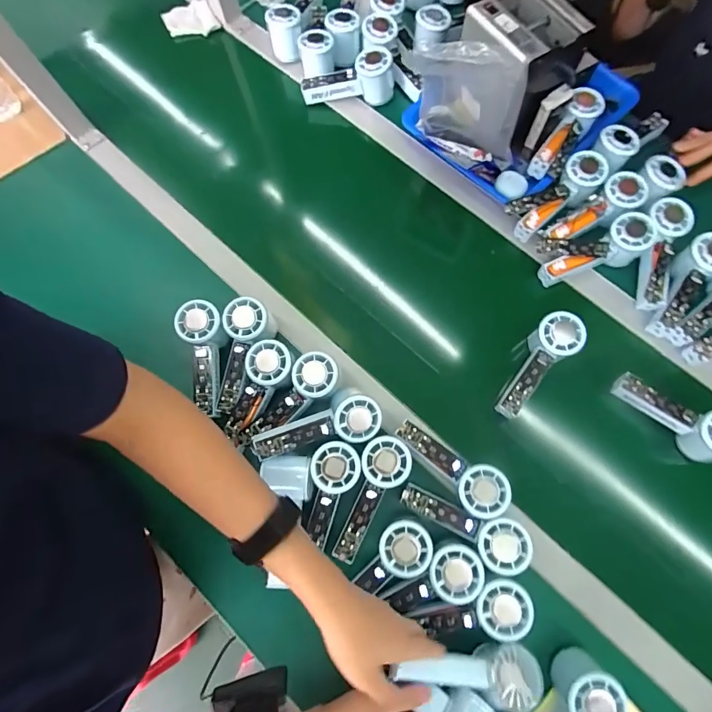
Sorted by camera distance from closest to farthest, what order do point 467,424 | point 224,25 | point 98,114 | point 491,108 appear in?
point 491,108 → point 224,25 → point 98,114 → point 467,424

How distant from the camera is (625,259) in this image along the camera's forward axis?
539mm

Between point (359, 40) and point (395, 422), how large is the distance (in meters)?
0.62

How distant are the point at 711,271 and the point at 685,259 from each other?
3.8 centimetres

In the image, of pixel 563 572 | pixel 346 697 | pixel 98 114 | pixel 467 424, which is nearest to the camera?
pixel 346 697

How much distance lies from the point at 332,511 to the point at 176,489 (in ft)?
0.64

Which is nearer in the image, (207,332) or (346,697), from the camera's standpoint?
(346,697)

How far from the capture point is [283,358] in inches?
19.07

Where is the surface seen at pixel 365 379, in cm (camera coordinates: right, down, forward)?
(1.5, 3.4, 52.1)

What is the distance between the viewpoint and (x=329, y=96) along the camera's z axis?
661 mm

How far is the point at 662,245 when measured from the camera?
515mm

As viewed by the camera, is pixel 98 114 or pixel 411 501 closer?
pixel 411 501

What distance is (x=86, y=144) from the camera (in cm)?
66.9

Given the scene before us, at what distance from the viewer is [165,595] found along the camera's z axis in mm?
488

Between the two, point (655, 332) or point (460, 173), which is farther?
point (460, 173)

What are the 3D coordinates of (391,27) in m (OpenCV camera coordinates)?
(0.059, -0.526, 0.642)

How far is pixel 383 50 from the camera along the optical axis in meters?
0.63

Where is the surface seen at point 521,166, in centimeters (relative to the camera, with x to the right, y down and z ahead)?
(26.5, -29.8, 61.2)

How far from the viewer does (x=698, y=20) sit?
661 mm

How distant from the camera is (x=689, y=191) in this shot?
57.0cm

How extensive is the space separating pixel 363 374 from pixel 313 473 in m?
0.15

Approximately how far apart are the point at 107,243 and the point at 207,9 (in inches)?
17.68

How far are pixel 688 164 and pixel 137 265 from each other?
89.9 cm
